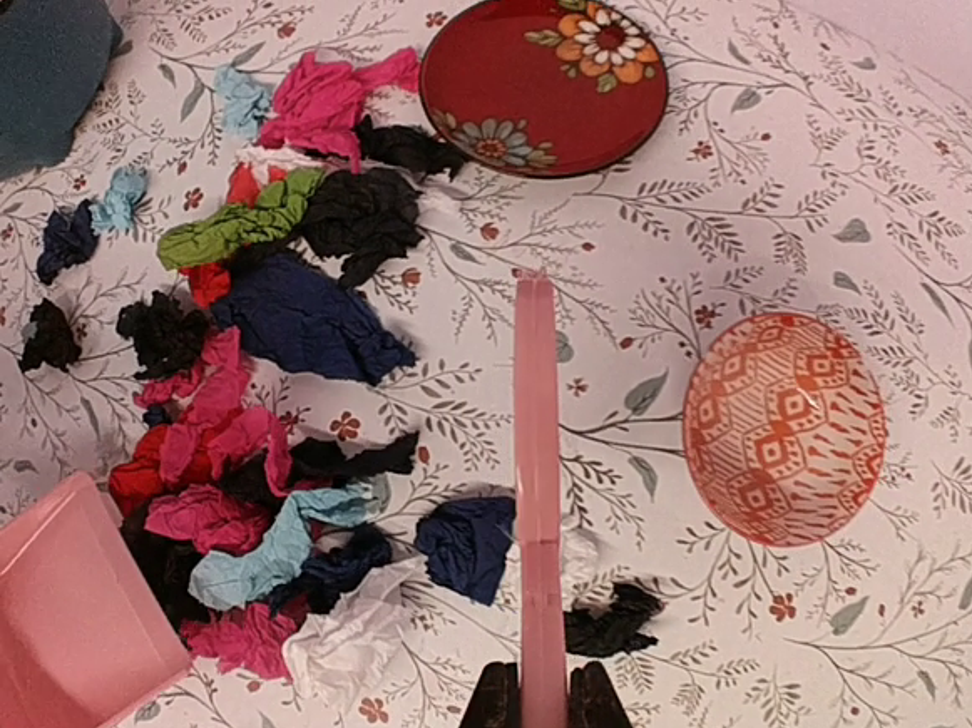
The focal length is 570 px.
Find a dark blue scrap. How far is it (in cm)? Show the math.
Pixel: (465, 538)
Edge pixels: (416, 528), (505, 553)
Apparent size = √((505 - 416)² + (553 - 528)²) = 92 px
Real size ≈ 4.9 cm
Depth = focal length × real size / apparent size = 570 × 4.9 / 92 = 30.4 cm
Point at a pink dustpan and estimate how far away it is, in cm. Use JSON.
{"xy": [91, 646], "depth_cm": 20.9}
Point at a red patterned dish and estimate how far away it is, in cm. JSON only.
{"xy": [787, 434], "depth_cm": 30.7}
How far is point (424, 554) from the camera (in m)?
0.29
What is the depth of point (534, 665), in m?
0.09
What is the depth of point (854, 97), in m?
0.35
